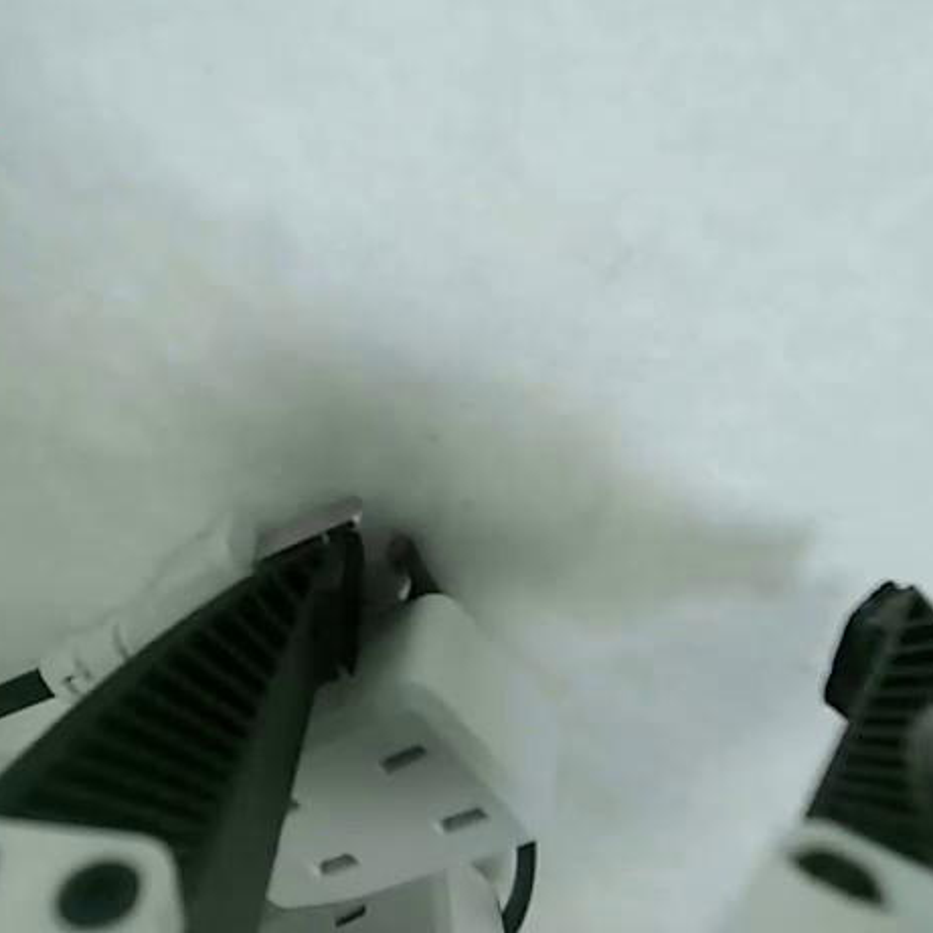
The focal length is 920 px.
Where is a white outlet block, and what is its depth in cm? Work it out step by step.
Location: (423, 780)
Opposite edges: (398, 882), (467, 616)
Size in pixels = sqrt((467 - 398)^2 + (882 - 616)^2) = 275 px
Real size ≈ 4.1 cm
Depth = focal length * real size / size in pixels = 920 * 4.1 / 275 = 13.7 cm
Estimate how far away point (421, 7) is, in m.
0.106
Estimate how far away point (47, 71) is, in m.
0.111
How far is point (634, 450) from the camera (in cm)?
14.2
